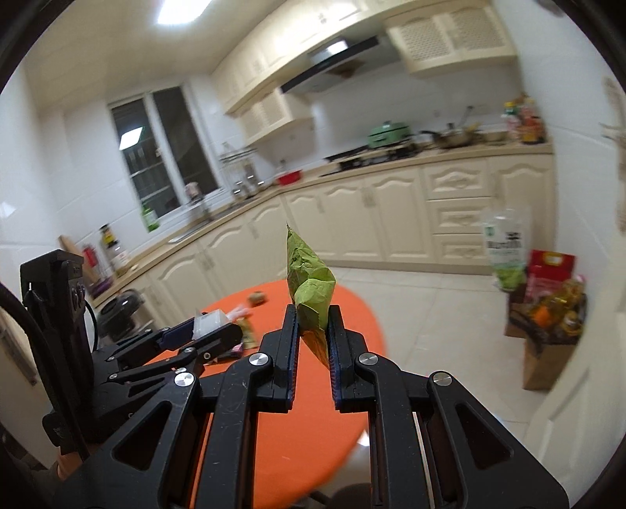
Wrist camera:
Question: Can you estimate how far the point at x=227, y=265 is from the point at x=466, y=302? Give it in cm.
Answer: 159 centimeters

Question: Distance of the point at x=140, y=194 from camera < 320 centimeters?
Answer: yes

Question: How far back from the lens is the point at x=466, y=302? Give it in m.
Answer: 1.15 meters

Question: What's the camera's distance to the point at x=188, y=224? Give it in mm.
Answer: 1969 millimeters

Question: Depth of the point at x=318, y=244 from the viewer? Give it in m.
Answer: 2.05 meters

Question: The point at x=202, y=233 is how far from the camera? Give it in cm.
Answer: 156 centimeters

